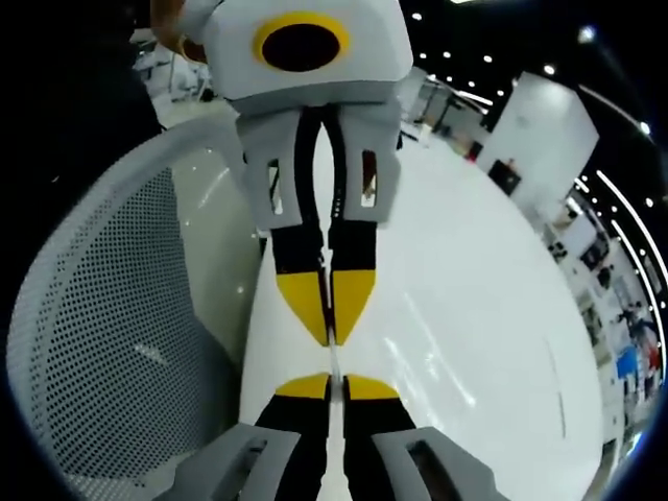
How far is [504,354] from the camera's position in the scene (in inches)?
9.90

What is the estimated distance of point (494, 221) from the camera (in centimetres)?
57.7

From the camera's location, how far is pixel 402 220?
0.38 meters

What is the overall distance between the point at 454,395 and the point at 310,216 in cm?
24.9

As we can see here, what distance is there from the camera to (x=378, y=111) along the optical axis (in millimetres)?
85

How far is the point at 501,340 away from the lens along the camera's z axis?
0.27 meters

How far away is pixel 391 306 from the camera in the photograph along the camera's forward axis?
0.26m

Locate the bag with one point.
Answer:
(334, 356)

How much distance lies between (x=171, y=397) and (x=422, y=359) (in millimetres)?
243

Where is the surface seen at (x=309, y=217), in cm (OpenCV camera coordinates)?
(-1.3, -2.3, 10.9)

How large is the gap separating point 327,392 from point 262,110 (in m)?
0.13

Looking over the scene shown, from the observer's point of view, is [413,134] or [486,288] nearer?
[486,288]

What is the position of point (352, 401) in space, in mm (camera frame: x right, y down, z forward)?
(7, 57, 78)

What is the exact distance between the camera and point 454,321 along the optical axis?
0.27 meters

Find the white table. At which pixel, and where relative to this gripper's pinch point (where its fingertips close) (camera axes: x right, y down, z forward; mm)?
(491,334), offset (233, 57, 142)

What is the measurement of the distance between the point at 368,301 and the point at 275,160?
0.19 m

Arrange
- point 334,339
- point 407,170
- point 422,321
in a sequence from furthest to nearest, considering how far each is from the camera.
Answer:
point 407,170
point 422,321
point 334,339

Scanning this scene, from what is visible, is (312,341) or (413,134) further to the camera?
(413,134)

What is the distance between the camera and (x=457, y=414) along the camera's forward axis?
0.18 meters
